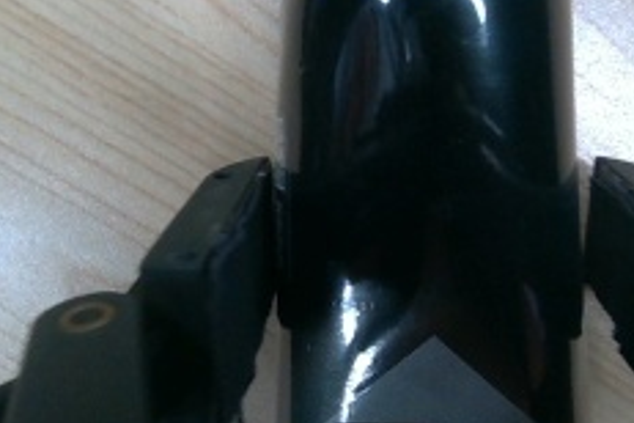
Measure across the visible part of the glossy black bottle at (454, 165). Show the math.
Physical size ≈ 3.7 cm
Endpoints: (281, 167), (574, 164)
Size in the image = √((574 - 281)² + (167 - 164)²) = 293 px
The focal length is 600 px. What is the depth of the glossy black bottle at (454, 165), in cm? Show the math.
Depth = focal length × physical size / size in the image = 600 × 3.7 / 293 = 7.6 cm
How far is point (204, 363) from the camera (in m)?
0.067
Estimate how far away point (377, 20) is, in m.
0.070
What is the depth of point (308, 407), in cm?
7.7
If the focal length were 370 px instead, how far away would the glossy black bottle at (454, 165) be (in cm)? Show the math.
Depth = focal length × physical size / size in the image = 370 × 3.7 / 293 = 4.7 cm
